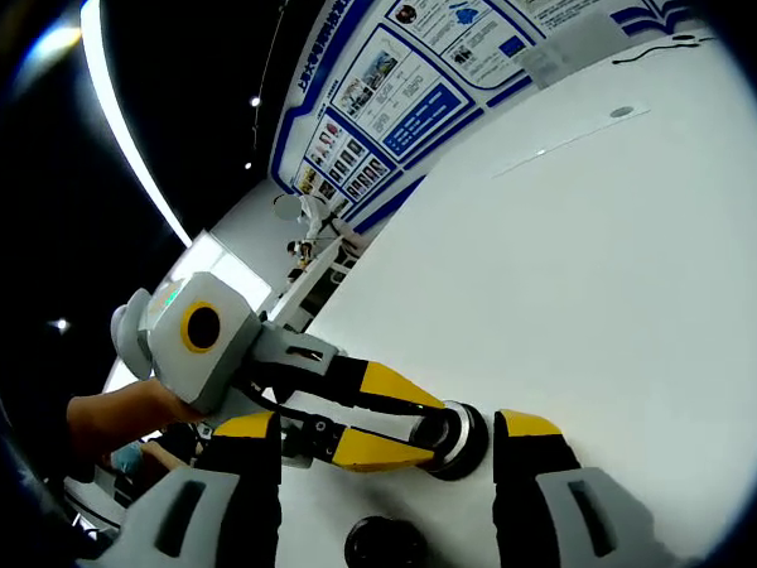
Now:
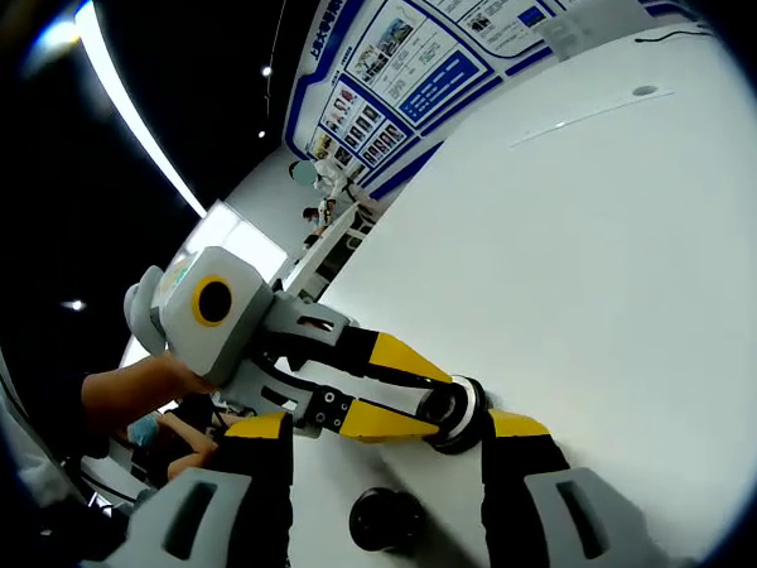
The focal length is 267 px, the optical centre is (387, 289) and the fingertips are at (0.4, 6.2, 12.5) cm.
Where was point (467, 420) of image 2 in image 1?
[462, 443]
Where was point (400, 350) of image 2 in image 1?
[391, 378]
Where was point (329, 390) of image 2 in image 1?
[320, 419]
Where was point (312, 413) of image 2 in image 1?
[302, 442]
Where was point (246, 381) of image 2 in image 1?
[234, 410]
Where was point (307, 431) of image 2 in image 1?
[297, 460]
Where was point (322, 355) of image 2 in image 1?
[311, 385]
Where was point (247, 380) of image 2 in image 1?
[235, 409]
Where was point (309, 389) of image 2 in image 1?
[299, 418]
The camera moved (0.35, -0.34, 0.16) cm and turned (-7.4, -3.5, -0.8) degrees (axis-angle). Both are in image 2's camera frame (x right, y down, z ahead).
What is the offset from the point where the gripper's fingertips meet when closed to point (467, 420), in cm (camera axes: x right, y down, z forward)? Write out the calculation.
Match in image 1: (462, 443)
Lens distortion: too large to triangulate
Estimated depth ≈ 11.5 cm
Right of the camera ≈ 3.9 cm
Down from the camera ≈ 6.4 cm
From the fingertips = (right, down, depth) − fingertips = (3.9, 6.4, 11.5) − (0.4, 6.2, 12.5) = (3.5, 0.2, -1.0) cm
Would the fingertips close on that exact spot? maybe
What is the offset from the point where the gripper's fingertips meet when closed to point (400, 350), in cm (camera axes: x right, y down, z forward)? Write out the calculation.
Match in image 1: (391, 378)
Lens distortion: too large to triangulate
Estimated depth ≈ 14.4 cm
Right of the camera = (x − centre x) × depth / focal length = (400 − 387) × 14.4 / 267 = 0.7 cm
Down from the camera = (y − centre y) × depth / focal length = (350 − 289) × 14.4 / 267 = 3.3 cm
From the fingertips = (right, down, depth) − fingertips = (0.7, 3.3, 14.4) − (0.4, 6.2, 12.5) = (0.3, -2.9, 1.9) cm
Would the fingertips close on that exact spot? no
